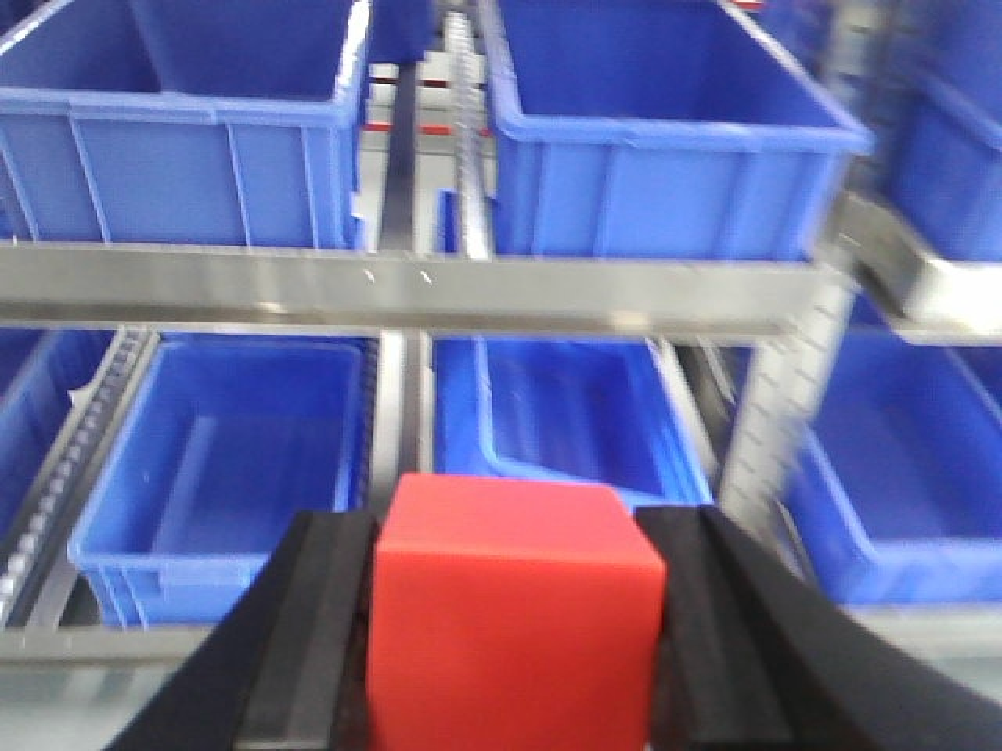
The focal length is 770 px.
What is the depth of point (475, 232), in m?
0.782
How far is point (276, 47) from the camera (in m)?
1.151
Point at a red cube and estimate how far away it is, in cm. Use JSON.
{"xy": [520, 590], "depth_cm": 8.8}
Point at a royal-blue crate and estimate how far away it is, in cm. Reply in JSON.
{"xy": [241, 437], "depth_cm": 128.7}
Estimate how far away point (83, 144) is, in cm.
69.3
